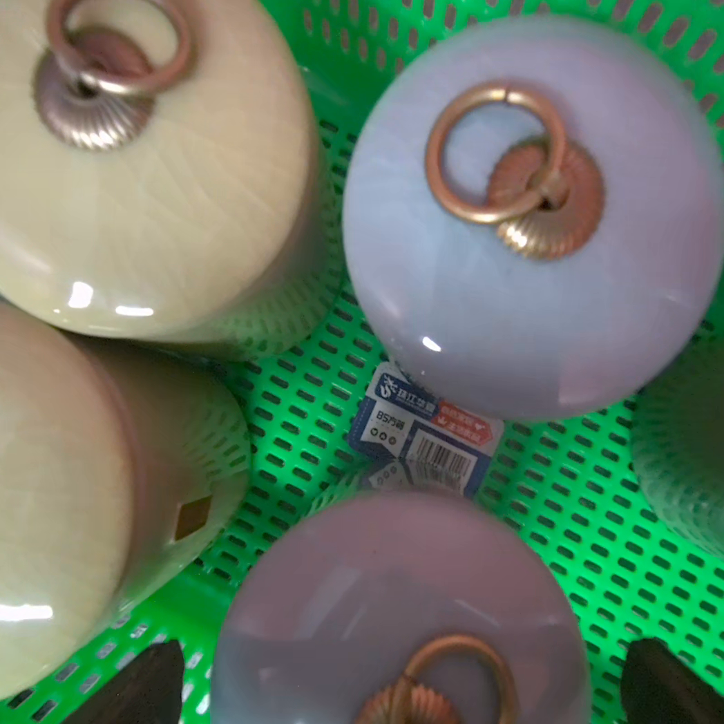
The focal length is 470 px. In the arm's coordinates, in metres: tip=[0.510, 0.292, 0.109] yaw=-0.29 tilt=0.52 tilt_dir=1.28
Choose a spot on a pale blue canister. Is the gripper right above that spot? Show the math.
Pale blue canister: at (352, 573)
Where the gripper would land: (397, 671)
Error right in the picture ≈ -0.009 m
Error up in the picture ≈ 0.019 m
Picture right, in the arm's axes = (cos(yaw), sin(yaw)) = (cos(-0.29), sin(-0.29)) = (0.958, -0.286)
Picture up, in the arm's axes = (-sin(yaw), cos(yaw)) = (0.286, 0.958)
Move = error right × picture right + error up × picture up = -0.009 × (0.958, -0.286) + 0.019 × (0.286, 0.958) = (-0.003, 0.021) m
Target = tip + move = (0.510, 0.292) + (-0.003, 0.021) = (0.507, 0.313) m
Distance to move = √((-0.003)² + 0.021²) = 0.021 m
Lined up (within 0.02 m)? 0.021 ≥ 0.02, so no
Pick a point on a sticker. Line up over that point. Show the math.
Sticker: at (421, 430)
Where the gripper would land: (397, 671)
Error right in the picture ≈ 0.010 m
Error up in the picture ≈ 0.047 m
Picture right, in the arm's axes = (cos(yaw), sin(yaw)) = (cos(-0.29), sin(-0.29)) = (0.958, -0.286)
Picture up, in the arm's axes = (-sin(yaw), cos(yaw)) = (0.286, 0.958)
Move = error right × picture right + error up × picture up = 0.010 × (0.958, -0.286) + 0.047 × (0.286, 0.958) = (0.023, 0.042) m
Target = tip + move = (0.510, 0.292) + (0.023, 0.042) = (0.533, 0.334) m
Distance to move = √(0.023² + 0.042²) = 0.048 m
Lined up already (within 0.02 m)? 0.048 ≥ 0.02, so no
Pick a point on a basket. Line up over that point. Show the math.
Basket: at (674, 573)
Where the gripper would land: (397, 671)
Error right in the picture ≈ 0.110 m
Error up in the picture ≈ -0.005 m (as if seen from straight overhead; perspective puts the point's pixel above the landing spot)
Picture right, in the arm's axes = (cos(yaw), sin(yaw)) = (cos(-0.29), sin(-0.29)) = (0.958, -0.286)
Picture up, in the arm's axes = (-sin(yaw), cos(yaw)) = (0.286, 0.958)
Move = error right × picture right + error up × picture up = 0.110 × (0.958, -0.286) + (-0.005) × (0.286, 0.958) = (0.104, -0.036) m
Target = tip + move = (0.510, 0.292) + (0.104, -0.036) = (0.614, 0.256) m
Distance to move = √(0.104² + (-0.036)²) = 0.110 m
Lined up already (within 0.02 m)? 0.110 ≥ 0.02, so no
